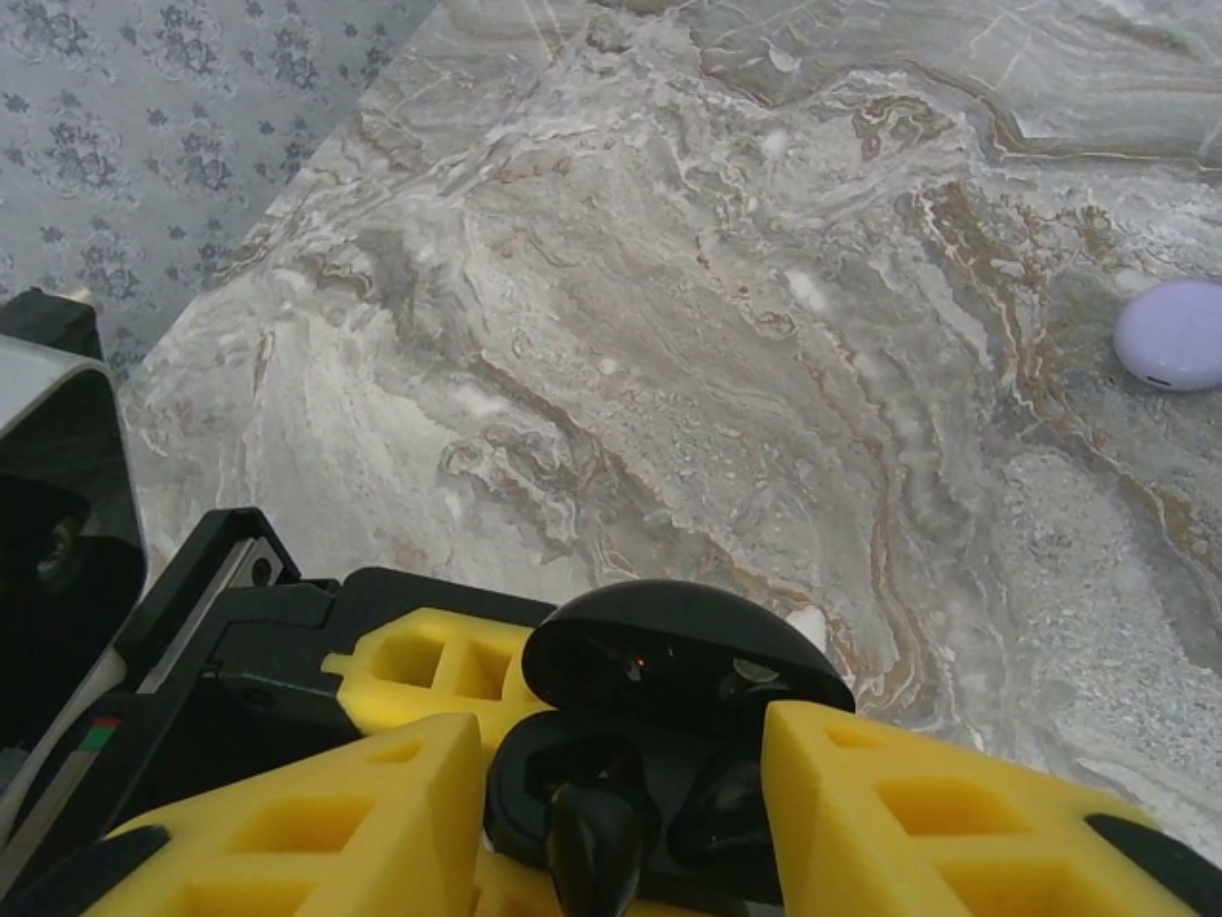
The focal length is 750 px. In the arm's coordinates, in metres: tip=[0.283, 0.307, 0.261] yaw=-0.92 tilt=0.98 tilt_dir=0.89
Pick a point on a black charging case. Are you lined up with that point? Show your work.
Black charging case: pixel (659, 763)
Spot straight below the gripper: (651, 753)
Gap right in the picture ≈ 0.001 m
Gap up in the picture ≈ -0.001 m
Picture right, in the arm's axes = (cos(yaw), sin(yaw)) = (cos(-0.92), sin(-0.92)) = (0.606, -0.796)
Picture up, in the arm's axes = (-sin(yaw), cos(yaw)) = (0.796, 0.606)
Move = gap right × picture right + gap up × picture up = 0.001 × (0.606, -0.796) + (-0.001) × (0.796, 0.606) = (0.000, -0.001) m
Goal = tip + move = (0.283, 0.307) + (0.000, -0.001) = (0.283, 0.306) m
Distance to move = √(0.000² + (-0.001)²) = 0.001 m
Lined up (within 0.02 m)? 0.001 < 0.02, so yes
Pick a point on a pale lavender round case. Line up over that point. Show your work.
Pale lavender round case: pixel (1175, 337)
Spot straight below the gripper: (651, 753)
Gap right in the picture ≈ 0.172 m
Gap up in the picture ≈ 0.175 m
Picture right, in the arm's axes = (cos(yaw), sin(yaw)) = (cos(-0.92), sin(-0.92)) = (0.606, -0.796)
Picture up, in the arm's axes = (-sin(yaw), cos(yaw)) = (0.796, 0.606)
Move = gap right × picture right + gap up × picture up = 0.172 × (0.606, -0.796) + 0.175 × (0.796, 0.606) = (0.244, -0.031) m
Goal = tip + move = (0.283, 0.307) + (0.244, -0.031) = (0.527, 0.276) m
Distance to move = √(0.244² + (-0.031)²) = 0.246 m
Lined up already (within 0.02 m)? 0.246 ≥ 0.02, so no
